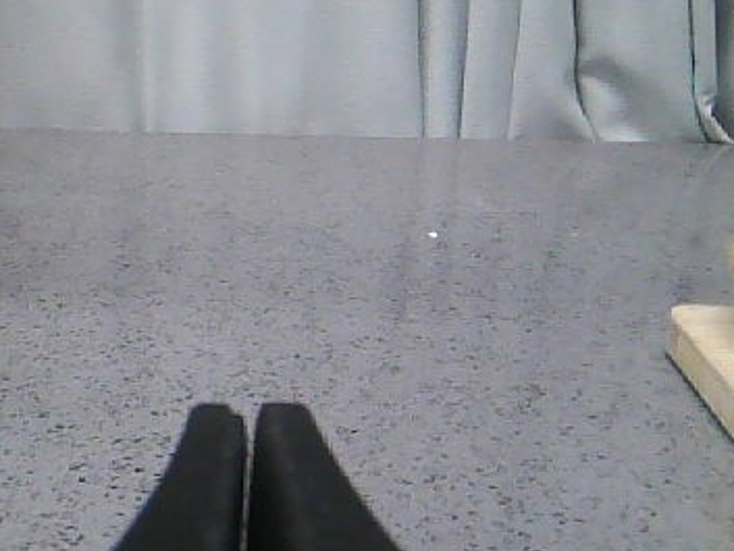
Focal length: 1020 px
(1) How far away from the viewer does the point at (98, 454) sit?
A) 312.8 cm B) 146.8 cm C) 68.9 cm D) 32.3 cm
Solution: D) 32.3 cm
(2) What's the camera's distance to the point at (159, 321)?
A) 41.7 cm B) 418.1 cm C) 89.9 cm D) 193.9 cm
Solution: A) 41.7 cm
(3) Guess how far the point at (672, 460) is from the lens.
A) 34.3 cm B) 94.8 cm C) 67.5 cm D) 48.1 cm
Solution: A) 34.3 cm
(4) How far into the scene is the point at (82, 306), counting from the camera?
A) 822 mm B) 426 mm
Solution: B) 426 mm
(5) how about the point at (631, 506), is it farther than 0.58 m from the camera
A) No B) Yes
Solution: A) No
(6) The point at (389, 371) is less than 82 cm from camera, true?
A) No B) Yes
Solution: B) Yes
